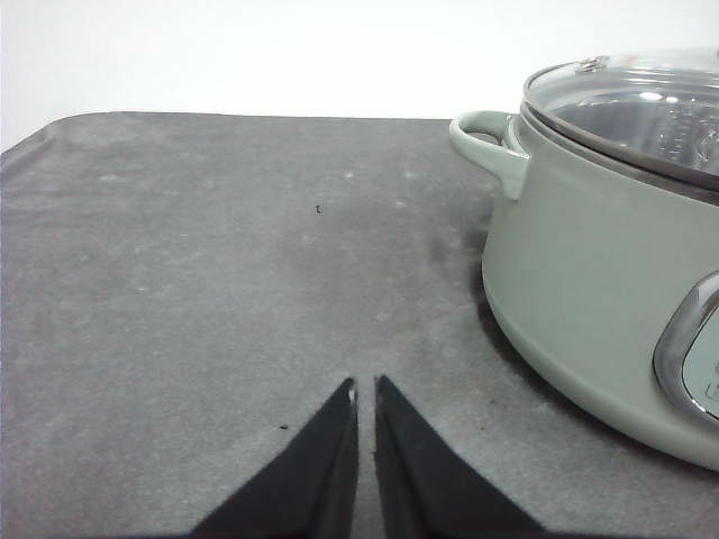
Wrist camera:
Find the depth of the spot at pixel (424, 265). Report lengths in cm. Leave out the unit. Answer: 40
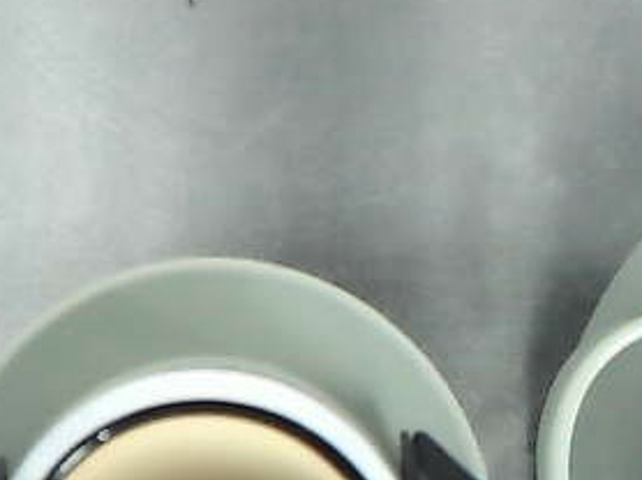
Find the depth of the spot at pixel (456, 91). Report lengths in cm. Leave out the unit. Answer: 38
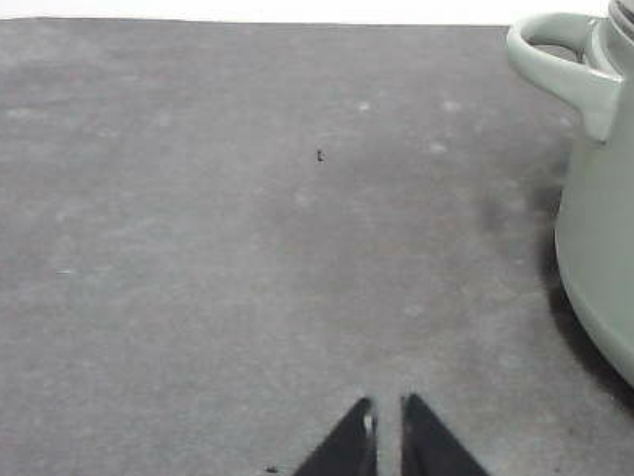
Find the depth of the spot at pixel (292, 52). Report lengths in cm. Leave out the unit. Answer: 65
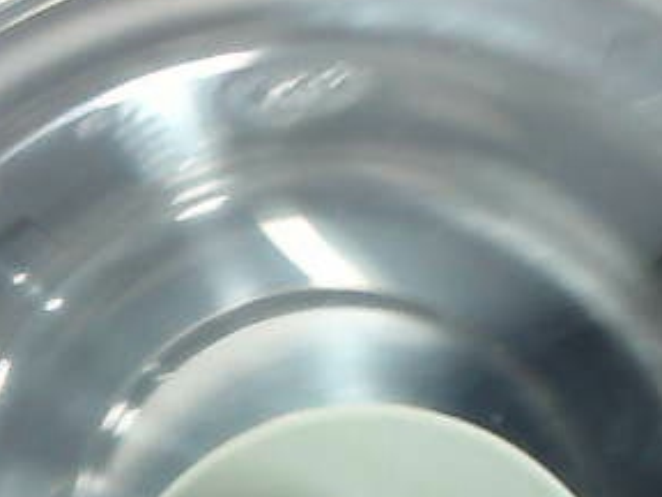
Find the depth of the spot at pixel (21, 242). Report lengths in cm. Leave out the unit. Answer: 21
